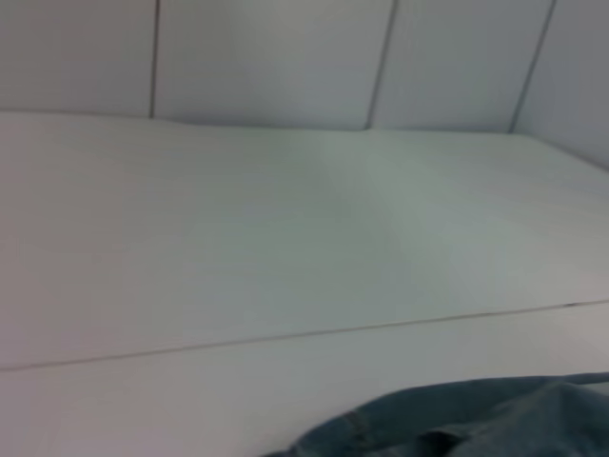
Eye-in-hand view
Please compare the spot at pixel (152,50) and the spot at pixel (345,77) and say which is nearer to the camera.
The spot at pixel (152,50)

From the camera's point of view, which is nearer: the spot at pixel (530,284) or the spot at pixel (101,113)?
The spot at pixel (530,284)

How much further from the lens than the spot at pixel (243,340) is the spot at pixel (161,138)? A rough figure will do.
16 in

Can you measure the spot at pixel (101,113) to the spot at pixel (345,77)? A rough figure will do.
16 in

quick q: the spot at pixel (535,307) under 38 in from the cam?
Yes

Now find how far the spot at pixel (243,340) is from the spot at pixel (161,138). A rough figure will do.
19 in

